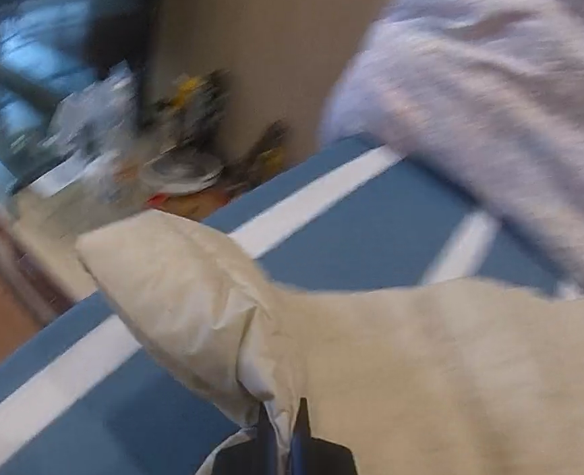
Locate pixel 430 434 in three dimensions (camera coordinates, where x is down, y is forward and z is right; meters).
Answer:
(0.106, 0.200, 0.078)

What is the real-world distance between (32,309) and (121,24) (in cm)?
75.3

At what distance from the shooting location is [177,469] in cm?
17.5

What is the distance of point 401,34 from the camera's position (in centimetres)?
43.7

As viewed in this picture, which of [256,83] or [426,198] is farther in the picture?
[256,83]

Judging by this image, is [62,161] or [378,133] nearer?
[378,133]

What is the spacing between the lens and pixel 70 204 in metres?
0.67

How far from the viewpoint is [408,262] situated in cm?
33.4

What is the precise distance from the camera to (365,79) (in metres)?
0.46

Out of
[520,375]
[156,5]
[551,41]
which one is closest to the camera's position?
[520,375]

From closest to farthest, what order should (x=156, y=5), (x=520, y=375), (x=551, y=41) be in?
(x=520, y=375) < (x=551, y=41) < (x=156, y=5)

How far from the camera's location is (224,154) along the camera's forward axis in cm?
84.9

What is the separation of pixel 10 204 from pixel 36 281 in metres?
0.19

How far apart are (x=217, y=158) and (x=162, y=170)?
126 mm

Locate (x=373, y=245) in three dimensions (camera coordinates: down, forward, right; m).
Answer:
(0.006, 0.337, 0.066)

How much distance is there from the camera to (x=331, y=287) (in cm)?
29.1

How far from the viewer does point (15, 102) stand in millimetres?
928

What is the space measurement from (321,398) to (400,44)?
1.322 feet

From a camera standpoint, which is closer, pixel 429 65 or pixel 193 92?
pixel 429 65

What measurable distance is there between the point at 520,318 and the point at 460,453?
0.13m

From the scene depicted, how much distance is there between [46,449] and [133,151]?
0.65 m

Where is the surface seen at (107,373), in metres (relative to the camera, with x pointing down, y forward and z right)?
(0.072, 0.203, -0.102)

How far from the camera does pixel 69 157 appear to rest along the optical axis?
2.373 ft
